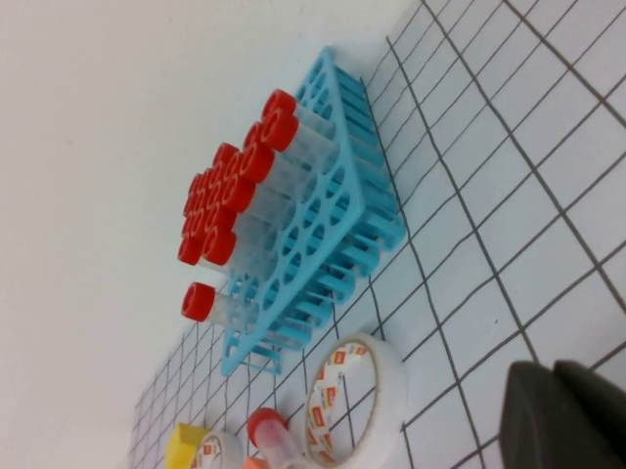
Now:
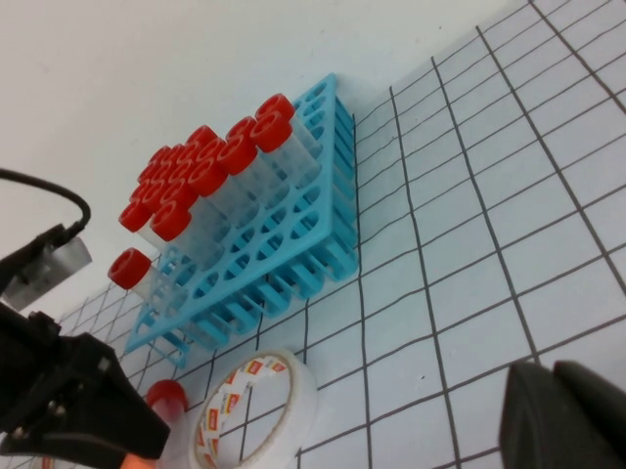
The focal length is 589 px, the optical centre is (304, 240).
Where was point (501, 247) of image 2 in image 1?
[536, 165]
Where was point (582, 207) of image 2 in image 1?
[604, 97]
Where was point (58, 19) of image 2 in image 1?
[61, 95]
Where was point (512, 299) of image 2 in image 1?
[560, 216]
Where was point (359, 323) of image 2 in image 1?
[422, 285]
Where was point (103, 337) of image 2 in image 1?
[206, 366]
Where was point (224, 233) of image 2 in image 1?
[273, 238]
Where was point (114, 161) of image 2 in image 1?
[160, 203]
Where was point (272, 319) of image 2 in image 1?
[343, 306]
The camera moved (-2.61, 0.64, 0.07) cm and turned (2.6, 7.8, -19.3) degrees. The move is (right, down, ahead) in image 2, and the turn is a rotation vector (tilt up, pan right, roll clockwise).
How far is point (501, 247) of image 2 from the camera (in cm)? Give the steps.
Same point in image 1: (536, 165)
Lens distortion: small
Without the rotation = (536, 165) rotated by (-2.6, -7.8, 19.3) degrees = (455, 258)
Parallax in x = 455 - 501 = -46 px
Pixels from centre = 455 - 304 = 151 px
Depth = (focal length * move right - pixels from centre * move ahead) / parallax = (589 * (-2.61) - 151 * 0.07) / (-46) = (-1537.29 - 10.57) / (-46) = -1547.86 / (-46) = 33.6 cm
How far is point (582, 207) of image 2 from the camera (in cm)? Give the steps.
Same point in image 1: (604, 97)
Lens distortion: small
Without the rotation = (604, 97) rotated by (-2.6, -7.8, 19.3) degrees = (532, 219)
Parallax in x = 532 - 582 = -50 px
Pixels from centre = 532 - 304 = 228 px
Depth = (focal length * move right - pixels from centre * move ahead) / parallax = (589 * (-2.61) - 228 * 0.07) / (-50) = (-1537.29 - 15.96) / (-50) = -1553.25 / (-50) = 31.1 cm
